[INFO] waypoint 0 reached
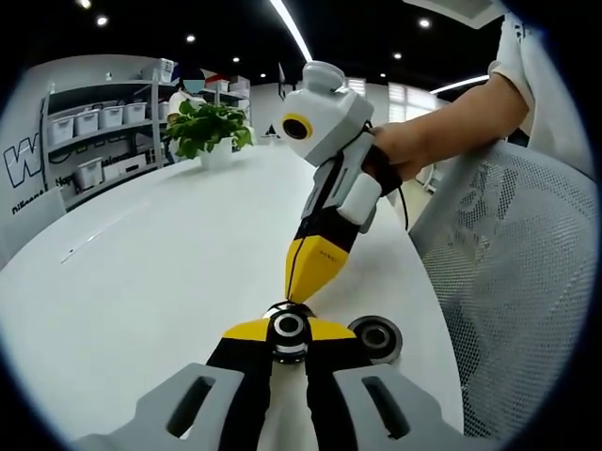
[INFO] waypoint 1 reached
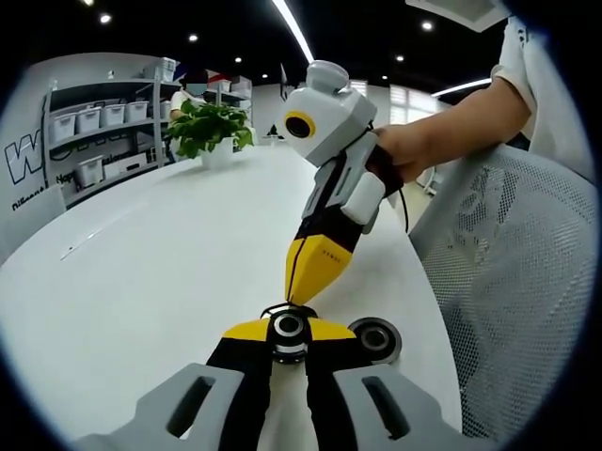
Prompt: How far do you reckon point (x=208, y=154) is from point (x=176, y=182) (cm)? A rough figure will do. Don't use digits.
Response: Twenty centimetres.

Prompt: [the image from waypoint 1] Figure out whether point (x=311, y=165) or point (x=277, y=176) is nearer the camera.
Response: Point (x=277, y=176).

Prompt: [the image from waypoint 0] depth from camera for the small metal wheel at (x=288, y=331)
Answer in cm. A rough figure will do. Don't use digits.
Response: Eleven centimetres.

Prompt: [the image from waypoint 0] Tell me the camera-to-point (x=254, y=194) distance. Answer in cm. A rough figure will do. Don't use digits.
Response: Forty-two centimetres.

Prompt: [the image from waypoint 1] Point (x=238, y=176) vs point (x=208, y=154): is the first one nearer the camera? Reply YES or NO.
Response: YES.

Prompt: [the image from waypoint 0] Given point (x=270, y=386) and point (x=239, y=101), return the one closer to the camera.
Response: Point (x=270, y=386).

